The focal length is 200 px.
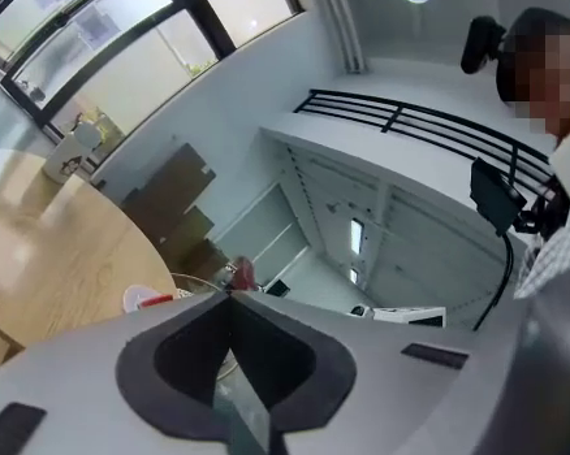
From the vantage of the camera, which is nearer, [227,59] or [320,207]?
[227,59]

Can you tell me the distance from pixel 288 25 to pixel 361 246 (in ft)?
12.99

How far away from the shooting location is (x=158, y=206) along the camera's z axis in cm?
209.1

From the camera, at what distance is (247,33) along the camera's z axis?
201.9 centimetres

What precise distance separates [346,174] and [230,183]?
5.488 ft

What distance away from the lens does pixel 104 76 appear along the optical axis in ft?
3.92

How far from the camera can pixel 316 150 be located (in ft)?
7.71

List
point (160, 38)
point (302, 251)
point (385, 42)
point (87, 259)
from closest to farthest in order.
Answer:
point (87, 259), point (160, 38), point (385, 42), point (302, 251)

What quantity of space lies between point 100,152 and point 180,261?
208.2 cm

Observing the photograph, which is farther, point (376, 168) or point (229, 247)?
point (229, 247)

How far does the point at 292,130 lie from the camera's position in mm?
2454

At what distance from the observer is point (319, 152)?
235.3cm

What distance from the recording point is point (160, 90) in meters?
1.75

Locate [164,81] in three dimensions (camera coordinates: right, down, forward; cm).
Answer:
(-142.9, -185.1, 172.0)

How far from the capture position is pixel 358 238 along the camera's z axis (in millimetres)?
3643

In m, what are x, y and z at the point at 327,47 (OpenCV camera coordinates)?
(0.962, -3.083, 2.693)

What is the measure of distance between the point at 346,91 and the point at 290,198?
7.157ft

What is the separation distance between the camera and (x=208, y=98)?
1974 mm

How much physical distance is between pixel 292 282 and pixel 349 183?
3.16 meters

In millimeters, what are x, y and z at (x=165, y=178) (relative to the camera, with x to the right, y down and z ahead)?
(-1407, -566, 1995)

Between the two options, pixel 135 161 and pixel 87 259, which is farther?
pixel 135 161

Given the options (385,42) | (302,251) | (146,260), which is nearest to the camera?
(146,260)

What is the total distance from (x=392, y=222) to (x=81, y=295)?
10.801 ft
